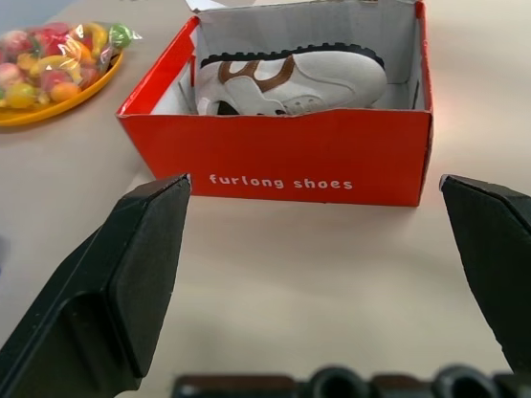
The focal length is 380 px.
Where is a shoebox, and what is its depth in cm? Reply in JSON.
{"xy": [344, 156], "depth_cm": 22.5}
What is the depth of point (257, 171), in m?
0.251
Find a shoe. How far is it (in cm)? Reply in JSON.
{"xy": [312, 79], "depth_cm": 27.8}
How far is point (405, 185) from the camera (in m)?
0.233
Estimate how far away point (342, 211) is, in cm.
25.6
